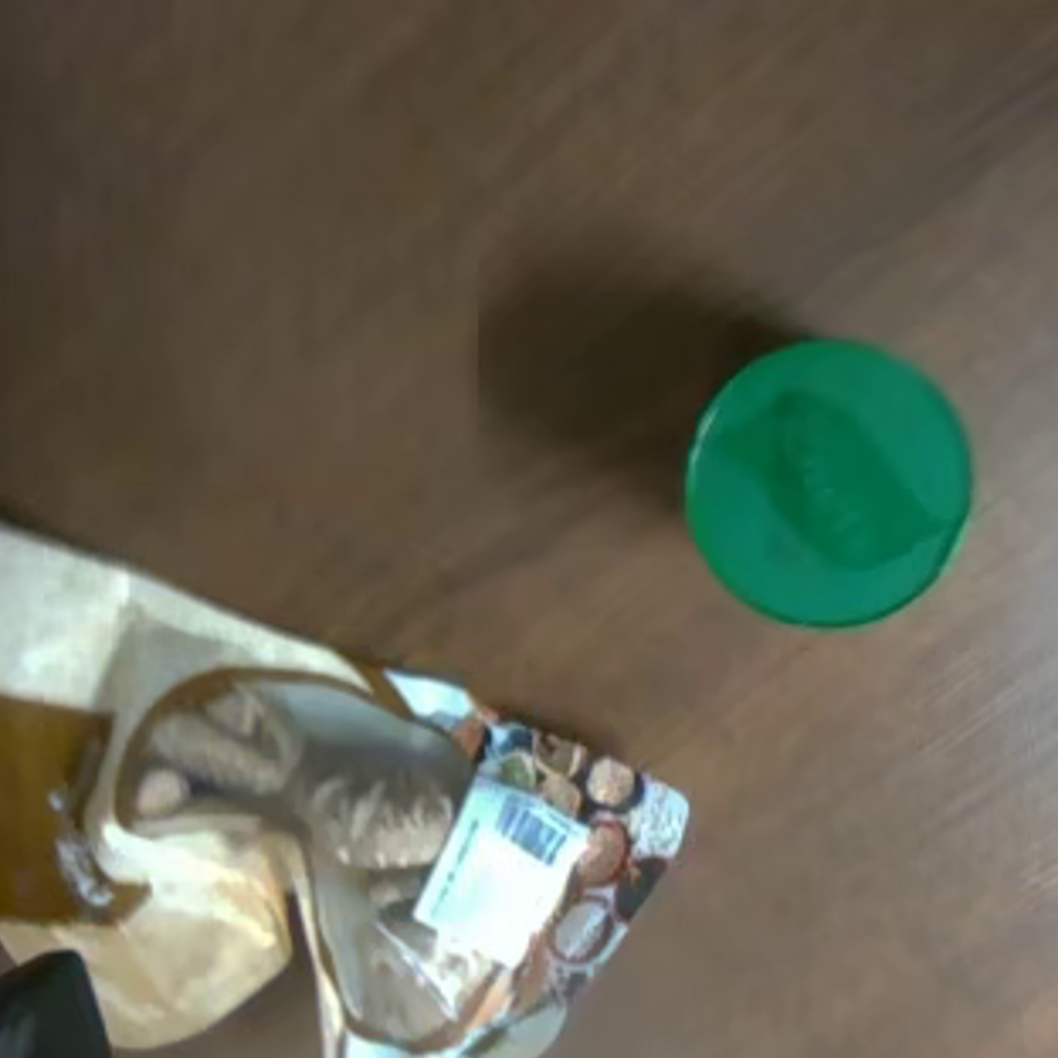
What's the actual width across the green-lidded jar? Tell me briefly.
0.064 metres, roughly.
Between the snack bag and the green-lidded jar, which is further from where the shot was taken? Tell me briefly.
The snack bag, I'd say.
